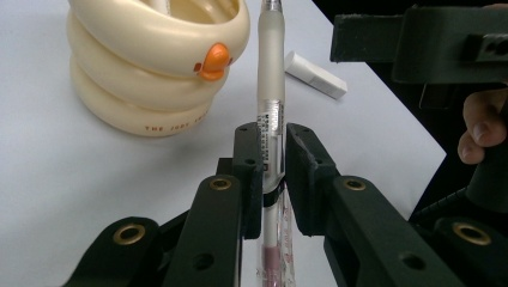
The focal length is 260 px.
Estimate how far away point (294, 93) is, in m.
0.307
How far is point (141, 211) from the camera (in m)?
0.164
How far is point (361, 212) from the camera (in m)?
0.063
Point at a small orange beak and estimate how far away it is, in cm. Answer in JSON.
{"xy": [217, 60], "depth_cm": 13.6}
